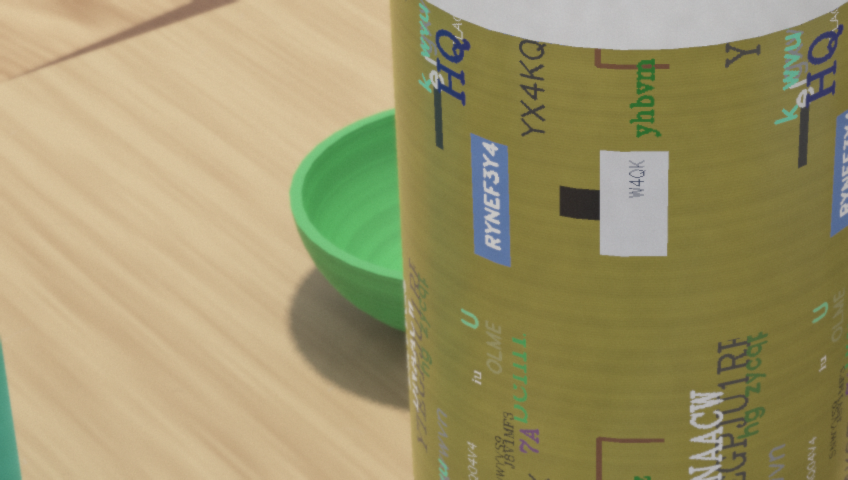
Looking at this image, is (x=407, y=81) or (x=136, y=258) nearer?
(x=407, y=81)

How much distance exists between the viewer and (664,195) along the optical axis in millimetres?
431

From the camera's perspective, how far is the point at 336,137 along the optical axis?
0.647m

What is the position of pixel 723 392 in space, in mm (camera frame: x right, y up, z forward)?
(53, -27, 454)

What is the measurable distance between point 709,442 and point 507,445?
0.037 m

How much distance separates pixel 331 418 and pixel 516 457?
0.447 ft

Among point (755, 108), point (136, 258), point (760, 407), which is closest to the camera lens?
point (755, 108)

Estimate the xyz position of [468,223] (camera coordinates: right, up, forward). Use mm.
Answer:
(8, 3, 449)

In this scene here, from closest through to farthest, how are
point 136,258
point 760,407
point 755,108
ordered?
point 755,108 → point 760,407 → point 136,258

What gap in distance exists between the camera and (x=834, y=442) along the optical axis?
47.9cm

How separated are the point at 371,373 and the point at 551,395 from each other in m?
0.161

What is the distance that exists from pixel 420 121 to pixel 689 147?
0.167 feet

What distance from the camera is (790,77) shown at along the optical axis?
1.399 ft

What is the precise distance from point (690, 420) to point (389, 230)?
0.209m

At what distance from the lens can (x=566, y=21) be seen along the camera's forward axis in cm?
41.7

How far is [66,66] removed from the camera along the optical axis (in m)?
0.754

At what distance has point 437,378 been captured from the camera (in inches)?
18.79

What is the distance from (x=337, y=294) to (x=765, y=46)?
0.241 metres

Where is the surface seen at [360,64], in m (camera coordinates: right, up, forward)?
(-0.018, 0.051, 0.748)

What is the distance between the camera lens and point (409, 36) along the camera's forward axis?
1.460 feet

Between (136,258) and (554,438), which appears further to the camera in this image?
(136,258)

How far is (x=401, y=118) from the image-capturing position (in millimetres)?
461
